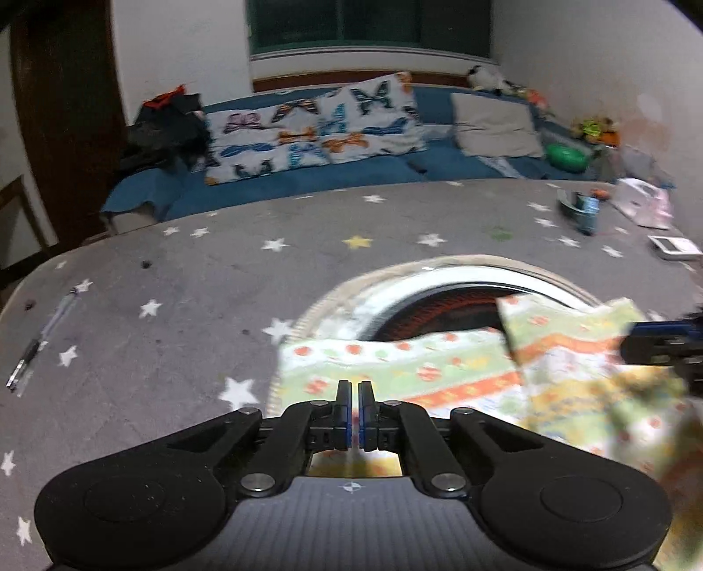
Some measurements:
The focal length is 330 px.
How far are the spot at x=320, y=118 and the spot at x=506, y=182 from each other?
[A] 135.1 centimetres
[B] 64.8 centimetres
A
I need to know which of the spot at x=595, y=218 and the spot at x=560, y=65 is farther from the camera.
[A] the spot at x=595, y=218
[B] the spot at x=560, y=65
B
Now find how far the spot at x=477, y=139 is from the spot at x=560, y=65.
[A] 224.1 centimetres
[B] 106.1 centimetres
B
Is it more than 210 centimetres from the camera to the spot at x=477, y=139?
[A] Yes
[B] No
B
